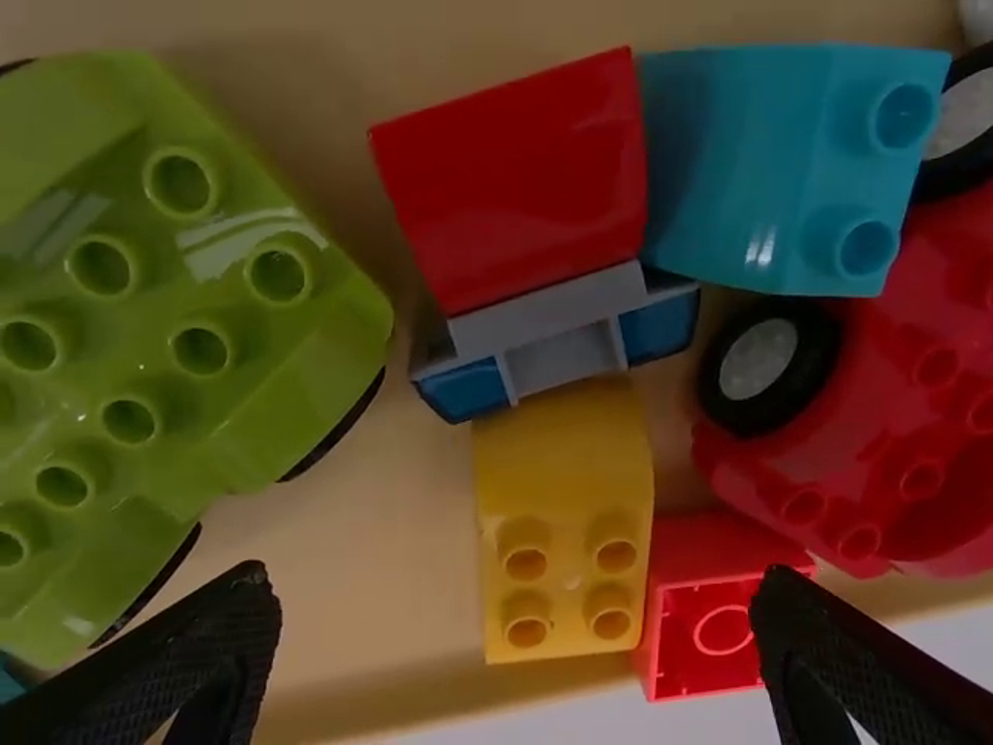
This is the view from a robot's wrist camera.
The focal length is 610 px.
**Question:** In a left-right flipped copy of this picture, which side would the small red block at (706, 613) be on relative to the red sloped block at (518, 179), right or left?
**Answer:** left

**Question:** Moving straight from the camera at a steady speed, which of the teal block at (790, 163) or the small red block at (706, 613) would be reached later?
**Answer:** the small red block

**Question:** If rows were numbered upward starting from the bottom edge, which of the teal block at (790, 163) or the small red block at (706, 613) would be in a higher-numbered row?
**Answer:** the teal block

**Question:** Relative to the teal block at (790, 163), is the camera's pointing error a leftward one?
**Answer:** yes

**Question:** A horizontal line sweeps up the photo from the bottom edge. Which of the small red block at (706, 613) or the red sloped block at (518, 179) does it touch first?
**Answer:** the small red block

